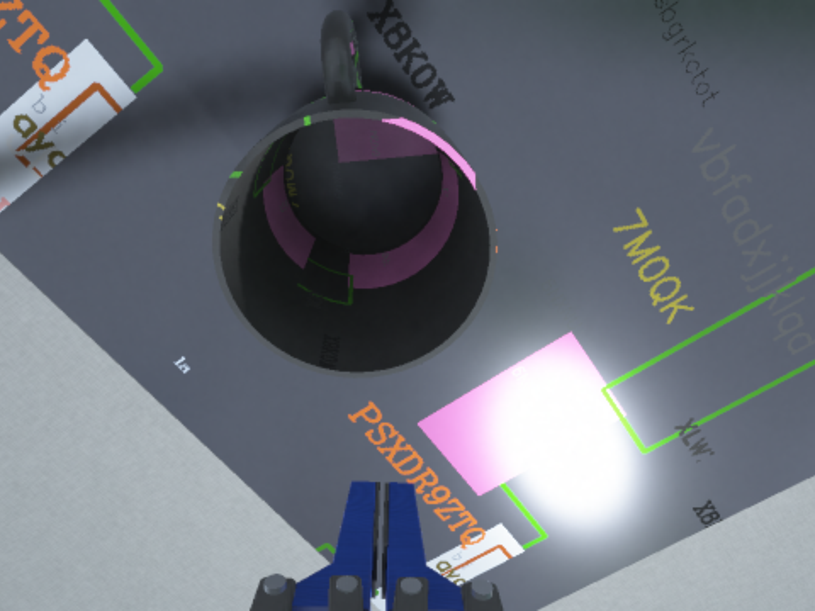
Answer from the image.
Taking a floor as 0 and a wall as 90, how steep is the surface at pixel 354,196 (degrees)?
0
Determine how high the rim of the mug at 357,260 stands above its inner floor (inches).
4.4
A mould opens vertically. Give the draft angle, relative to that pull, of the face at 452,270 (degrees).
2
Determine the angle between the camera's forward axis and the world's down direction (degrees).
25
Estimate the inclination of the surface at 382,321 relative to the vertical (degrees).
2
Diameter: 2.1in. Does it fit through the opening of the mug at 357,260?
yep
